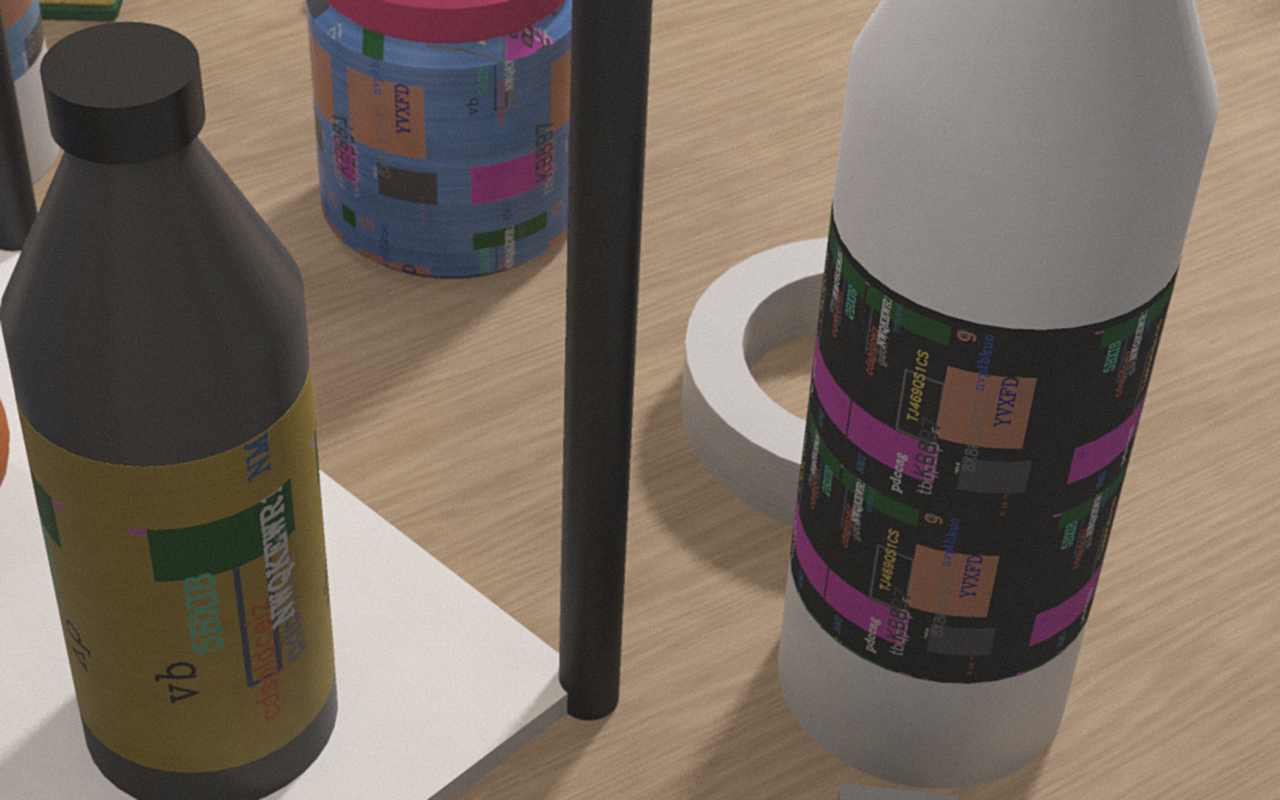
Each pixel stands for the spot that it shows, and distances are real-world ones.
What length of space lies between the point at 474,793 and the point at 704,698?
0.217 feet

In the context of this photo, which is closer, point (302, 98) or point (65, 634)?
point (65, 634)

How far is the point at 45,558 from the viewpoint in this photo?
582 mm

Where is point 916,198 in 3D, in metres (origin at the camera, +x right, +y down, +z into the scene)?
(0.055, -0.040, 0.437)

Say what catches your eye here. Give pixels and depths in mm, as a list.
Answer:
- bottle [170, 436]: 442 mm

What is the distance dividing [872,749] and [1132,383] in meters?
0.124

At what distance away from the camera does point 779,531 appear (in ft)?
2.010

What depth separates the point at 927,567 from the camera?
19.54 inches

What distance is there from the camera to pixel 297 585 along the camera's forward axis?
1.617 ft

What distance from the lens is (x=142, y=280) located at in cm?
42.8

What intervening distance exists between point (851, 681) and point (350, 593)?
137 millimetres

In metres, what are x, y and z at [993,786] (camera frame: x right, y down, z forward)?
(0.089, 0.097, 0.548)

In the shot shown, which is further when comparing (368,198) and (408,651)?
(368,198)

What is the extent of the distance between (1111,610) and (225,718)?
243 millimetres

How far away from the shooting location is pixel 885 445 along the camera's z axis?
481 mm

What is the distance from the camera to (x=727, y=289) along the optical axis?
2.146ft

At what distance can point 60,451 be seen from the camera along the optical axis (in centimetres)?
45.0

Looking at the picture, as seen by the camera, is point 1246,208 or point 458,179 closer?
point 458,179
